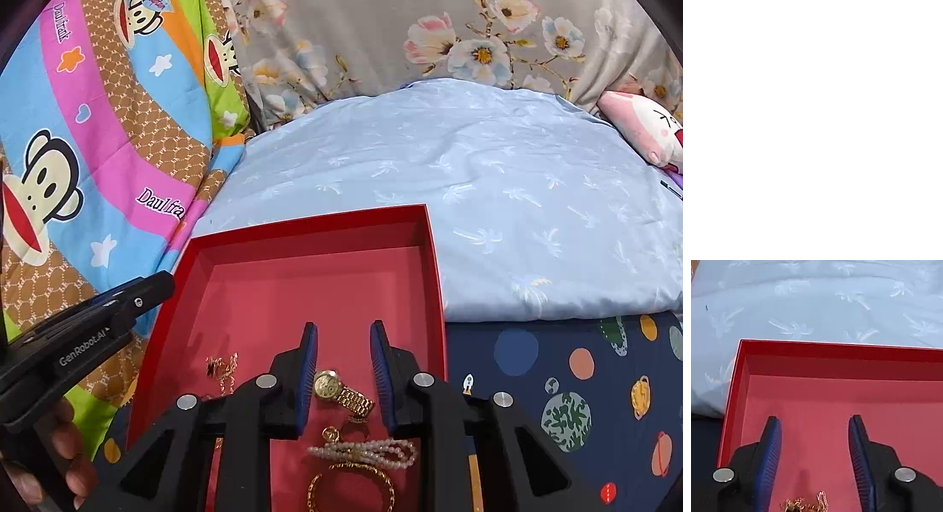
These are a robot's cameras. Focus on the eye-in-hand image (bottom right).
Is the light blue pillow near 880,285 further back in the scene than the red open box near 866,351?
Yes.
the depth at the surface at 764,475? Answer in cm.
Around 8.9 cm.
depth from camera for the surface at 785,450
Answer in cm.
It's 21.5 cm away.
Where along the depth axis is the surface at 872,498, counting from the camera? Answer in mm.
78 mm from the camera.
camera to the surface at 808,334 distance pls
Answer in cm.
Roughly 30.3 cm from the viewpoint.
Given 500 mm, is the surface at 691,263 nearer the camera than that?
Yes.
